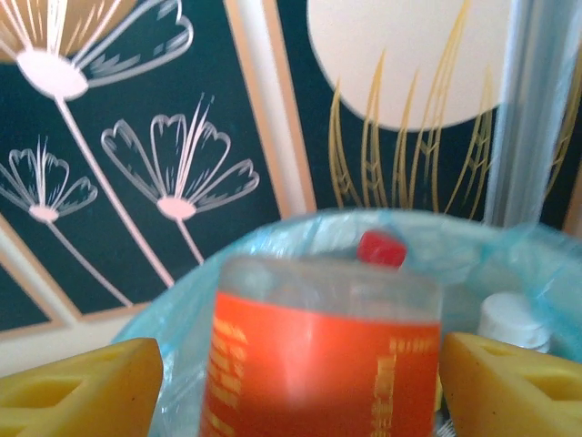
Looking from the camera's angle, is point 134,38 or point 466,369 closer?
point 466,369

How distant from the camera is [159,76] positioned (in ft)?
1.095

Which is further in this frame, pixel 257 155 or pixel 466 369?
pixel 257 155

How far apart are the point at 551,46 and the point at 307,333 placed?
0.375 meters

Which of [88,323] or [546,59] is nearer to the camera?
[546,59]

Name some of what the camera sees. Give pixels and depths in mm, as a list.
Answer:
- orange-labelled bottle [323,365]: 75 mm

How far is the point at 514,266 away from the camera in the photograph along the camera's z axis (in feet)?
0.641

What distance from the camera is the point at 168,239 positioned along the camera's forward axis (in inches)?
17.29

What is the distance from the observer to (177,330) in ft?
0.657

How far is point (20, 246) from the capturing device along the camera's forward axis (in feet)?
1.402

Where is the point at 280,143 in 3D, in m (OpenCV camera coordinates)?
(-0.011, -0.083, 0.380)

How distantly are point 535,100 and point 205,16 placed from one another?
1.048 feet

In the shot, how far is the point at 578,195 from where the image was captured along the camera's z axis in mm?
344

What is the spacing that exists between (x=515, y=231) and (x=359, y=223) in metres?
0.090

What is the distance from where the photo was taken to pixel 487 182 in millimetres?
427

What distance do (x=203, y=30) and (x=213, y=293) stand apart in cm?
23.6

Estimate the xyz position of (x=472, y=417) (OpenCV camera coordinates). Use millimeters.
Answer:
(40, 43, 78)

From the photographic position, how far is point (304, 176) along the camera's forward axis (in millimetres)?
405
